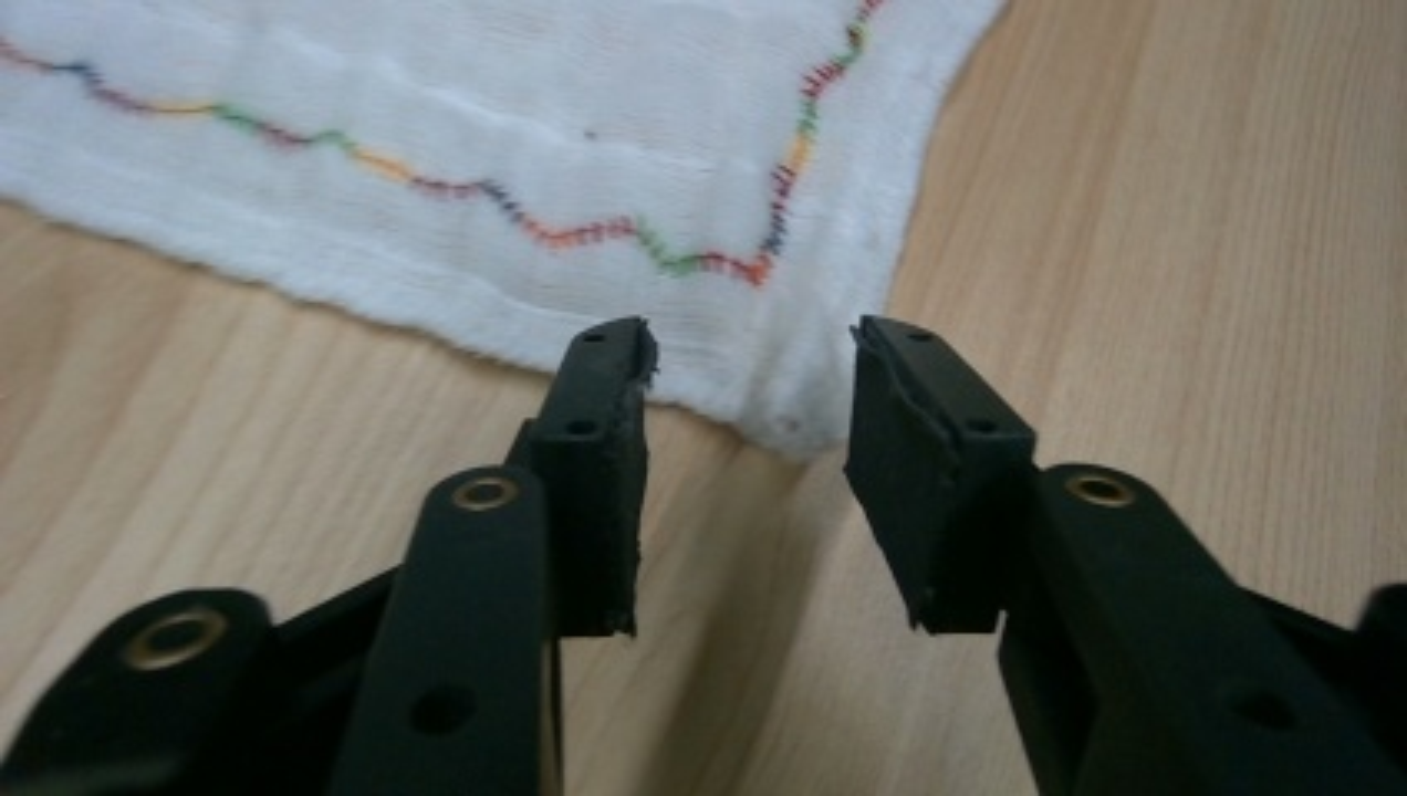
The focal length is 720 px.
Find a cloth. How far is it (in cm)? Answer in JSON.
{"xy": [499, 174], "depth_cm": 14.7}
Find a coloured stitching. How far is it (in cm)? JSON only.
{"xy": [622, 227], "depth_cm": 14.4}
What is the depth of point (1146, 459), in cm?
13.2
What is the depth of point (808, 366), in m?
0.128
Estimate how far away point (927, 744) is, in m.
0.110
